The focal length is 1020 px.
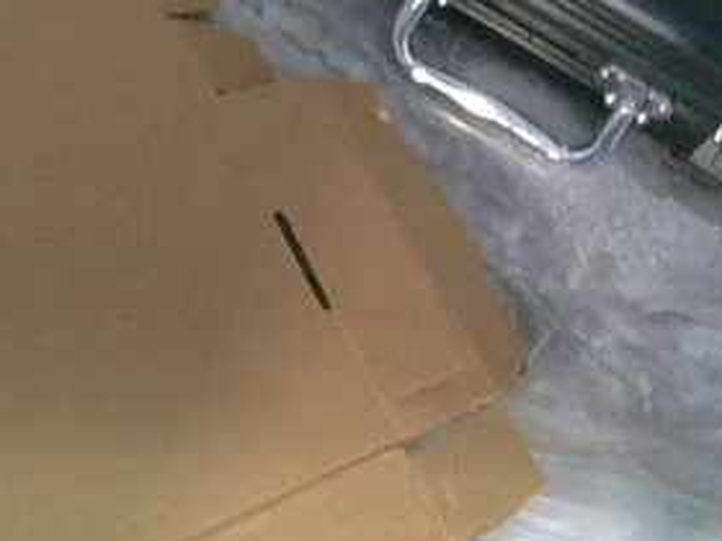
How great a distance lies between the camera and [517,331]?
38.3 centimetres

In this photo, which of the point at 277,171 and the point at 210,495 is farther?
the point at 277,171

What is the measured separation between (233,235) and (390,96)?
0.112m

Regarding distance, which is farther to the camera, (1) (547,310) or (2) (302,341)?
(1) (547,310)

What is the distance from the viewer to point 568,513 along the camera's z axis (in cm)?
35.6

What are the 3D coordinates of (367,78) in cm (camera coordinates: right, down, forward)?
(0.2, -7.9, 41.5)

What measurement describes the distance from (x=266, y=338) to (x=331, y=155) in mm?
78

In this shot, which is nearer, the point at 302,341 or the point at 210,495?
the point at 210,495

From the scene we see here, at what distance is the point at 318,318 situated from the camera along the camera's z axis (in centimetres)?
33.4

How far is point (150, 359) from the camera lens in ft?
1.013

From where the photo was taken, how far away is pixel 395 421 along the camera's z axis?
32.7 centimetres

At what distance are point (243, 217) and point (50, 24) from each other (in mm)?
102

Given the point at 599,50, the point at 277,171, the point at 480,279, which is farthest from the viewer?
the point at 599,50

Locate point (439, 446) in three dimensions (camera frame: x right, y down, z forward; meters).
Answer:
(0.025, 0.057, 0.329)

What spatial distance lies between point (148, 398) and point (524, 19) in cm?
22.4

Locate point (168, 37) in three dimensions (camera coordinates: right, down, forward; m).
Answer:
(-0.071, -0.086, 0.370)

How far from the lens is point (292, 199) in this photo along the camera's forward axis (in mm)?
352

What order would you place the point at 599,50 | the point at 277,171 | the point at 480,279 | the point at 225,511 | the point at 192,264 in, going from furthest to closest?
the point at 599,50
the point at 480,279
the point at 277,171
the point at 192,264
the point at 225,511

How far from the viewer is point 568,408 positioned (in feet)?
1.231

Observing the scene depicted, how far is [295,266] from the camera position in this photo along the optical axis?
0.340m

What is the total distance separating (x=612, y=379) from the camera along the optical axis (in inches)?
15.21

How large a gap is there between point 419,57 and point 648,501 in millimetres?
200
